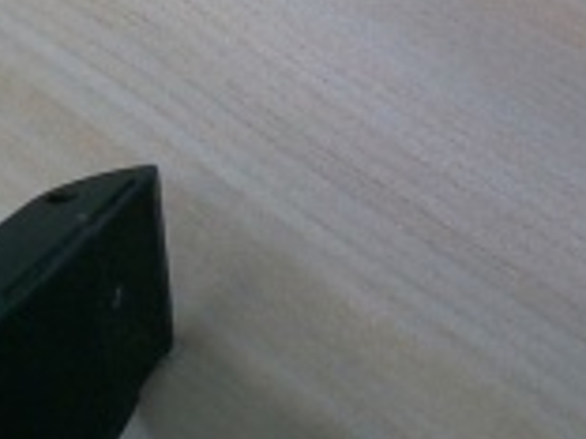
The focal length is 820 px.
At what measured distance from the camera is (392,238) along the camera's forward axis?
0.347 feet

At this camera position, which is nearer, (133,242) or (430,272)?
(133,242)

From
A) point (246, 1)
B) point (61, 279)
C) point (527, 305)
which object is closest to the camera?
point (61, 279)

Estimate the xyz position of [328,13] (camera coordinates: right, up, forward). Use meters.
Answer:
(0.005, 0.030, 0.120)

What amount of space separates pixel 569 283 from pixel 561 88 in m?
0.03

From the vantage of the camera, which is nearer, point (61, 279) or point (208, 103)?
point (61, 279)

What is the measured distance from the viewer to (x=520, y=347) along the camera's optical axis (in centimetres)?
9.8

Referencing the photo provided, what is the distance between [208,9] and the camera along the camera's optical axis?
0.12m

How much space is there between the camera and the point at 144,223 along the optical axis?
8.2 cm

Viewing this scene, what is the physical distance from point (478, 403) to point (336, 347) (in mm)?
19

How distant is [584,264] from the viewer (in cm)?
9.9

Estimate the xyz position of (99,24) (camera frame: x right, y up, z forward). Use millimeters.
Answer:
(-28, 29, 126)

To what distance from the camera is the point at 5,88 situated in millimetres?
125

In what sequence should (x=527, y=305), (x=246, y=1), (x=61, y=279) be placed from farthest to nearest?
(x=246, y=1) → (x=527, y=305) → (x=61, y=279)

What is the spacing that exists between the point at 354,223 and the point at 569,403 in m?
0.04

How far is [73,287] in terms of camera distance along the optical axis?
7.2cm

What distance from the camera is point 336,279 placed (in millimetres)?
105

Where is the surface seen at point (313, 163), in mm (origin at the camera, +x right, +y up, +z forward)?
(3, 8, 112)

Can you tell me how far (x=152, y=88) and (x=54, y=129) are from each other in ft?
0.05

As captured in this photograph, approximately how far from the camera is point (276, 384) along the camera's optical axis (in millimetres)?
102

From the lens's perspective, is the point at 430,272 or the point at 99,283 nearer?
the point at 99,283

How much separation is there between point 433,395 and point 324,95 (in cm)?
4.4
